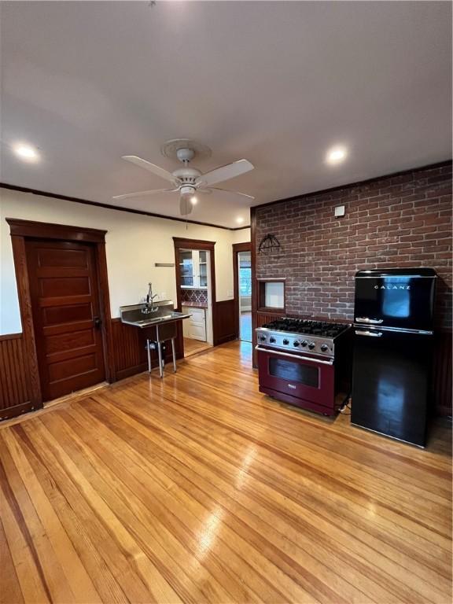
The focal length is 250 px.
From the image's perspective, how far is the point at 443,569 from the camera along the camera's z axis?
132cm

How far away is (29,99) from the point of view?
1.46 meters

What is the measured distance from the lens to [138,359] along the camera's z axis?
13.6 feet

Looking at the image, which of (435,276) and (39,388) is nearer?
(435,276)

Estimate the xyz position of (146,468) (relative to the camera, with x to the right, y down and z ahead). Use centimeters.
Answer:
(-67, 139, 207)

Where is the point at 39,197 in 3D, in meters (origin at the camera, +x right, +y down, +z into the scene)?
(-2.26, -1.27, 3.01)

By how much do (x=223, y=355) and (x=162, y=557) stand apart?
356 cm

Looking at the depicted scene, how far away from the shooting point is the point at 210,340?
558 cm

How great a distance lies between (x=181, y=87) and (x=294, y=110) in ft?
2.40

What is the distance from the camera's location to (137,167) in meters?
2.35

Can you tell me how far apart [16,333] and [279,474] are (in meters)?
3.18

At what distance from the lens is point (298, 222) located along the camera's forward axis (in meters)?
3.55

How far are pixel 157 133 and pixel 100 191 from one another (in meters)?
1.62

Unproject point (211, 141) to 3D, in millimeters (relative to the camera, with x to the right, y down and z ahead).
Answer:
(-113, -1247, 1937)

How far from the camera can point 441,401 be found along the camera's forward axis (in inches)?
106

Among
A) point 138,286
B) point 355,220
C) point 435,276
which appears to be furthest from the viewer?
point 138,286

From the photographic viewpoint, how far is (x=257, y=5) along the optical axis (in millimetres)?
981

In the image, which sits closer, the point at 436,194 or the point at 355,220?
the point at 436,194

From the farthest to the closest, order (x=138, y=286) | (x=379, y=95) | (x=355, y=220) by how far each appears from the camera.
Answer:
(x=138, y=286), (x=355, y=220), (x=379, y=95)

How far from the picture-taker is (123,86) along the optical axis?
54.5 inches

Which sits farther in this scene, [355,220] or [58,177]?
[355,220]

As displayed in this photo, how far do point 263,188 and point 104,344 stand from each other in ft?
10.4

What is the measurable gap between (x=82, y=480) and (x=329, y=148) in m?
3.41
